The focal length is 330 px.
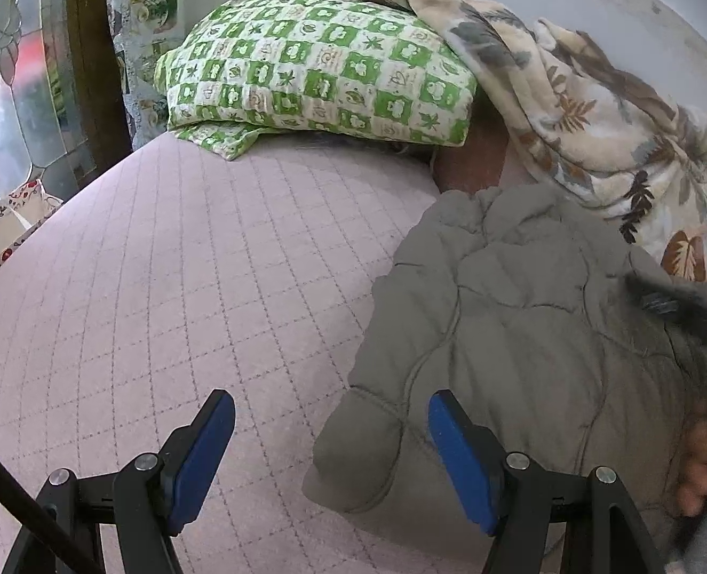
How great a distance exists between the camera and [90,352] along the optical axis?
0.686 ft

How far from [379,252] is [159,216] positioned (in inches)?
10.57

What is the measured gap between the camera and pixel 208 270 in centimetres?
29.2

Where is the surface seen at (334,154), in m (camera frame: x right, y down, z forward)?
(-0.026, -0.200, 0.466)

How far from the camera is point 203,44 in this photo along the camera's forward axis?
389mm

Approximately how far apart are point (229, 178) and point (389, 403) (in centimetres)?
37.9

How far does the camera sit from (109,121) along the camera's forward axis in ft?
2.024

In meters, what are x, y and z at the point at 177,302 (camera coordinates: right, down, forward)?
(-0.155, 0.012, 0.261)

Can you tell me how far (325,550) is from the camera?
5.78 inches

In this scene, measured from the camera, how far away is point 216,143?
44.2cm

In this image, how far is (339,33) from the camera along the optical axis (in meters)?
0.330

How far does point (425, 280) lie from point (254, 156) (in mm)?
363

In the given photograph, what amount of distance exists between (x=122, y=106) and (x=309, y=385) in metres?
0.909

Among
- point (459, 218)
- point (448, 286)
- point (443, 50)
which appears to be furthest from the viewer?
point (443, 50)

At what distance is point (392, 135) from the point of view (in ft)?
1.314

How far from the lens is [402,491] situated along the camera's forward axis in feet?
0.388

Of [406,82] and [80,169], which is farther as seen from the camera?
[80,169]

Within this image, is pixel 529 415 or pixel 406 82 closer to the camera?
pixel 529 415

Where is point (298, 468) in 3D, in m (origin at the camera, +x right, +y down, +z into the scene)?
(-0.034, 0.114, 0.183)

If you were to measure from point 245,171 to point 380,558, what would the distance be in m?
0.454

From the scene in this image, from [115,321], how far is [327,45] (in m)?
0.398

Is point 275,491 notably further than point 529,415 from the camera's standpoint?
Yes

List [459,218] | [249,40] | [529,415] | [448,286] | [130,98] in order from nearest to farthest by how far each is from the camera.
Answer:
1. [529,415]
2. [448,286]
3. [459,218]
4. [249,40]
5. [130,98]
